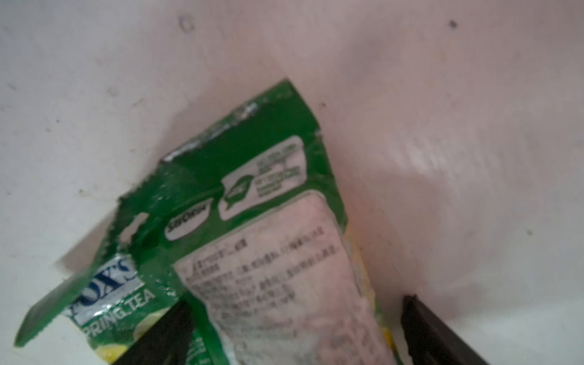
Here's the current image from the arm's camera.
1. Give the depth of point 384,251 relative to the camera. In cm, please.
8.9
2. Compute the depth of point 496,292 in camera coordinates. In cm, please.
8.9
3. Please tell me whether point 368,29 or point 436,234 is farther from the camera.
point 436,234
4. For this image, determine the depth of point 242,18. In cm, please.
6.6
